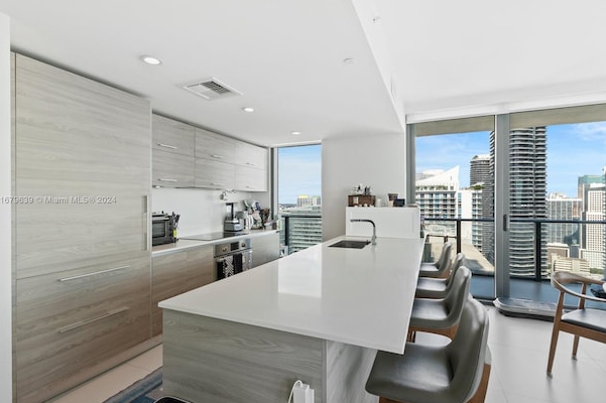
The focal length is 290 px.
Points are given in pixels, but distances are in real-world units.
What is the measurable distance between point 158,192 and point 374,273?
2731 millimetres

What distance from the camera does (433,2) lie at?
1.97 m

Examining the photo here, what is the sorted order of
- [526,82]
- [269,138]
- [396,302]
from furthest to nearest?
[269,138]
[526,82]
[396,302]

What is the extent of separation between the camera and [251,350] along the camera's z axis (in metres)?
1.18

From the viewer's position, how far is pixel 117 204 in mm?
2379

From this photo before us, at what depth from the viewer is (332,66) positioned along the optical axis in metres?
2.04

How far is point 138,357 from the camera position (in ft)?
8.48

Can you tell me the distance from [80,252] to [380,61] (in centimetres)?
257

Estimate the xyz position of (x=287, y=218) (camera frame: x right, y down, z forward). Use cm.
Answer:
(-27, 30, 542)

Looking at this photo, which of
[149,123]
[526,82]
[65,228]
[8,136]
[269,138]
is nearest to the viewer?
[8,136]

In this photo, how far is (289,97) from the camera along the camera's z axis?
8.81 ft

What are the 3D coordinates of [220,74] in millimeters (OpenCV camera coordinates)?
(-614, -951, 2203)

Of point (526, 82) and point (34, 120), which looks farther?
point (526, 82)

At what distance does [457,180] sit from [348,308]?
138 inches

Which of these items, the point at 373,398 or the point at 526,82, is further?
the point at 526,82

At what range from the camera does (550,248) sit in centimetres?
373

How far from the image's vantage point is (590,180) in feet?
11.4

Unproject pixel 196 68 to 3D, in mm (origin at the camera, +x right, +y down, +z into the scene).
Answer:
(-759, -952, 2108)

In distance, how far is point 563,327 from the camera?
2231 millimetres

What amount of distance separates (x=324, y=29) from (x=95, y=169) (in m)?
1.91

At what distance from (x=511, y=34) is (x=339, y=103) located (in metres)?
1.49

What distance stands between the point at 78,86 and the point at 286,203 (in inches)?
139

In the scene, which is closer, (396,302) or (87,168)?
(396,302)
